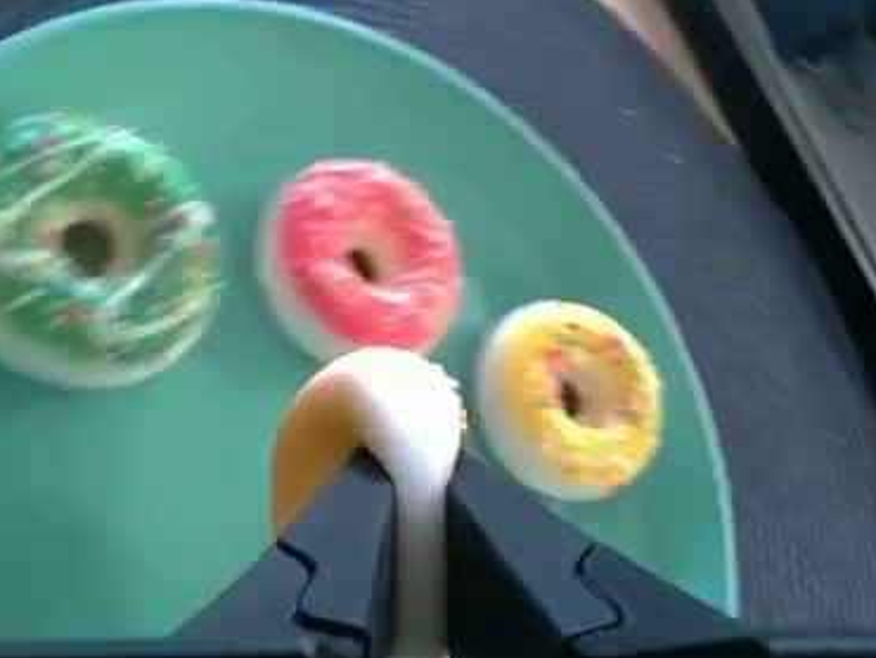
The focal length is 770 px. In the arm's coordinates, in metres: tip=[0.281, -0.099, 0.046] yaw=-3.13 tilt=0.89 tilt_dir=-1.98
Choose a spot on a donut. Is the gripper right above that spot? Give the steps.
Donut: pixel (370, 429)
Going straight down, the gripper lands at: (274, 541)
Error right in the image: about -0.012 m (measured in the arm's xy plane; from this camera angle, the point appears right of the landing spot)
Error up in the image: about 0.003 m
Image right, in the arm's axes = (cos(yaw), sin(yaw)) = (cos(-3.13), sin(-3.13)) = (-1.000, -0.012)
Image up, in the arm's axes = (-sin(yaw), cos(yaw)) = (0.012, -1.000)
Move = error right * image right + error up * image up = -0.012 * (-1.000, -0.012) + 0.003 * (0.012, -1.000) = (0.012, -0.003) m
New position = tip + move = (0.281, -0.099) + (0.012, -0.003) = (0.293, -0.102) m
Length of the move = sqrt(0.012^2 + (-0.003)^2) = 0.012 m
Lined up (within 0.02 m)? 0.012 < 0.02, so yes
